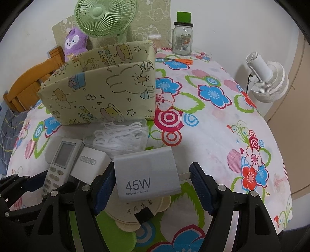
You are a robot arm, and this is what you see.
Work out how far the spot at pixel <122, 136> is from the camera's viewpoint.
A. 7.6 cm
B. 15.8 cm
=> B. 15.8 cm
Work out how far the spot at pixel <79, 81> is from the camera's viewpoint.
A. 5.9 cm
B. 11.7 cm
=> B. 11.7 cm
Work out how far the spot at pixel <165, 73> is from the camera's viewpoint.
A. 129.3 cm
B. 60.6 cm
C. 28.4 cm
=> C. 28.4 cm
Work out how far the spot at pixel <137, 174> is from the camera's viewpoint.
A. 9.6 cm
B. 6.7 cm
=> A. 9.6 cm
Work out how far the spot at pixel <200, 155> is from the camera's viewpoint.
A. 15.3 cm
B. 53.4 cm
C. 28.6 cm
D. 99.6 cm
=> A. 15.3 cm
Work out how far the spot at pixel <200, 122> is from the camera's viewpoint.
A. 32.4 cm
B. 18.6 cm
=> B. 18.6 cm
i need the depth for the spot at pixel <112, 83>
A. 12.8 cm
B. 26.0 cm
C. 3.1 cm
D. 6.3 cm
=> A. 12.8 cm
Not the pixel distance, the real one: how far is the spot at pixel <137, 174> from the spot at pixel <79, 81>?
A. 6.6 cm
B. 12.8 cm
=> B. 12.8 cm
